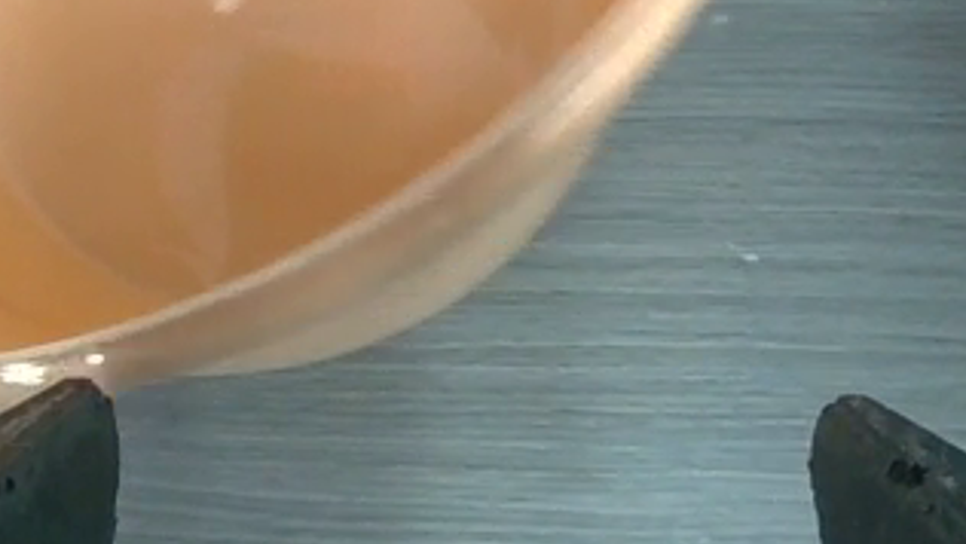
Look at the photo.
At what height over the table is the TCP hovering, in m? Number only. 0.236
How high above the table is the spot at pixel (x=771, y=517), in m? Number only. 0.000
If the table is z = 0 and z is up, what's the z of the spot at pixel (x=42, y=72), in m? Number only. 0.070
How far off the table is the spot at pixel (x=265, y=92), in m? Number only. 0.064
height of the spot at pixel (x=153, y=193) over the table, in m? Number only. 0.067
